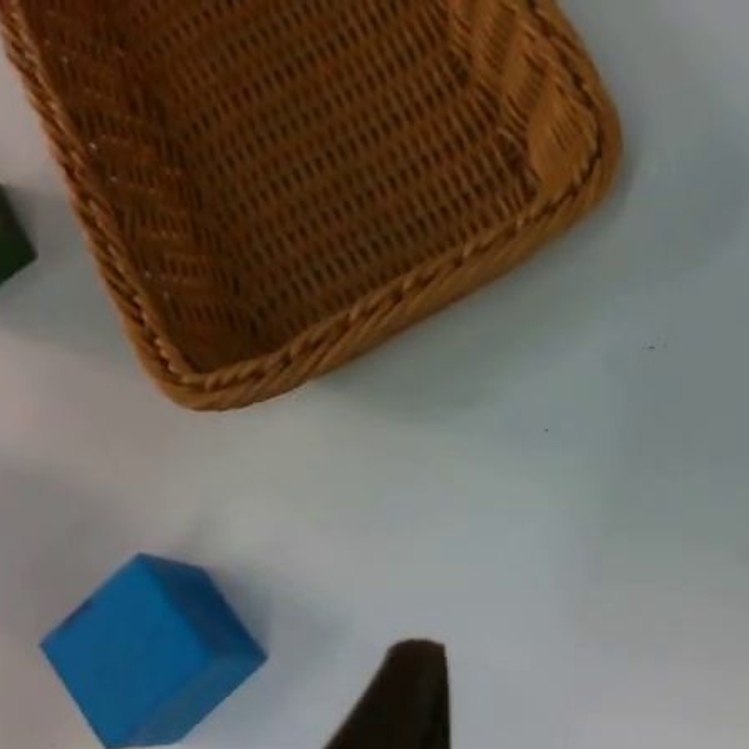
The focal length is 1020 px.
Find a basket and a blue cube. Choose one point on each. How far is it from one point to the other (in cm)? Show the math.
Basket: pixel (299, 175), depth ≈ 44.4 cm
Blue cube: pixel (149, 654), depth ≈ 36.2 cm
Offset in the image plane ≈ 19.3 cm
Depth offset = 44.4 - 36.2 = 8.2 cm
Distance = √(offset in the image plane² + depth offset²) = √(19.3² + 8.2²) = 21.0 cm
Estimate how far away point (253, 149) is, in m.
0.451
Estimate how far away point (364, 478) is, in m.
0.414
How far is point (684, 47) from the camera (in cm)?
43.0
